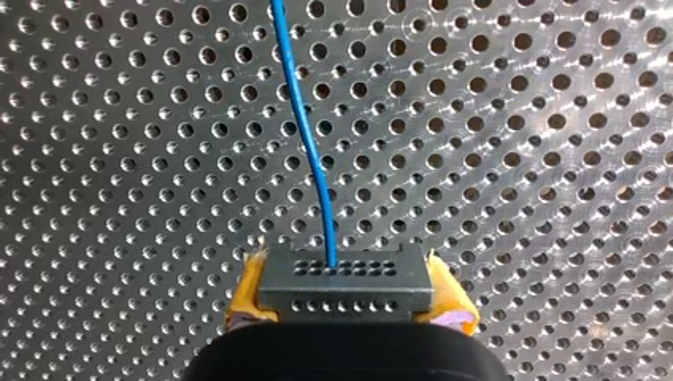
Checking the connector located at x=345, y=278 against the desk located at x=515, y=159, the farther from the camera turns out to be the desk.
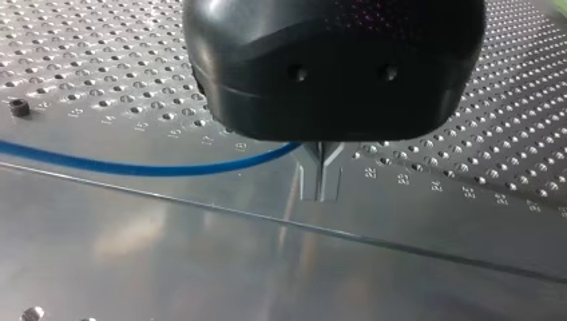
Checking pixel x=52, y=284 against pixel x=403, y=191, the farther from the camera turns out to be pixel x=403, y=191.
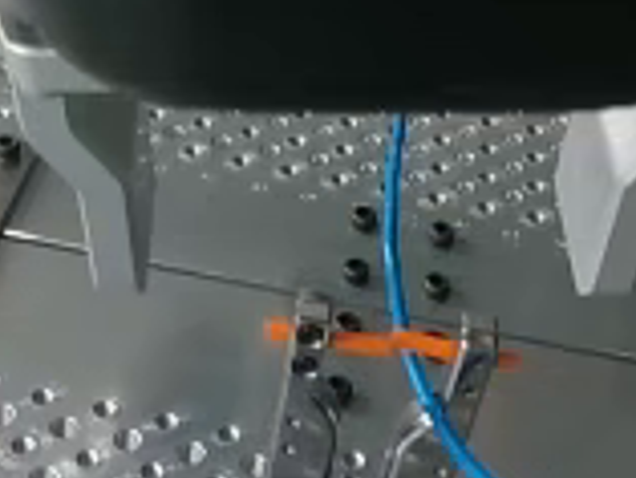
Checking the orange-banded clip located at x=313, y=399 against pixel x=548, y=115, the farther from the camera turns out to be pixel x=548, y=115.
